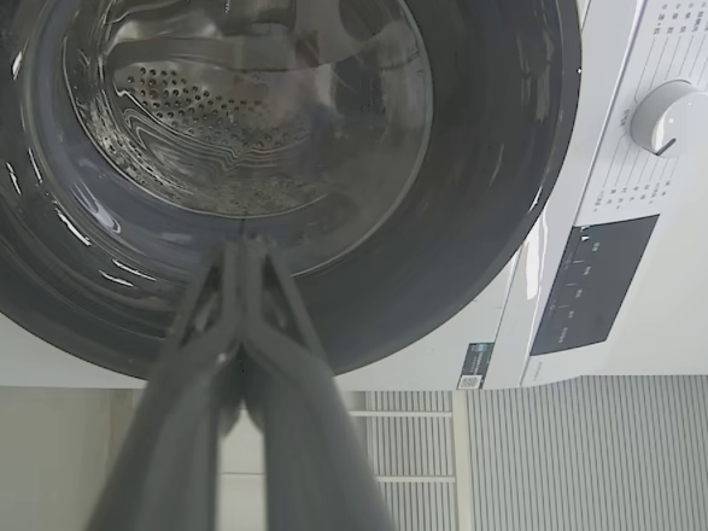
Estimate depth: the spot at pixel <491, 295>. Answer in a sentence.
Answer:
I'd say 57.3 centimetres.
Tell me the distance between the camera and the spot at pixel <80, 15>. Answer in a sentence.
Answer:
It's 40.7 centimetres away.
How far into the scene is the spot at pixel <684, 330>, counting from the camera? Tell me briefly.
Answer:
Close to 69.6 centimetres.
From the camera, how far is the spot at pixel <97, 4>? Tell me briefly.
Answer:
Estimated at 40.7 centimetres.
